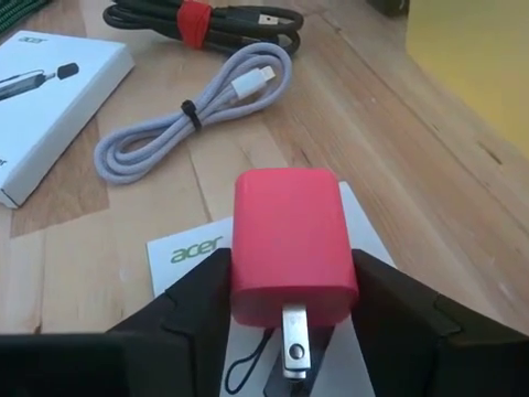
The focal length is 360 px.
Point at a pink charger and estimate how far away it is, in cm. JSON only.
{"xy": [293, 263], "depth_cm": 8.8}
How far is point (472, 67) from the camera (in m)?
0.180
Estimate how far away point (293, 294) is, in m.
0.088
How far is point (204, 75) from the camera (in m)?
0.224
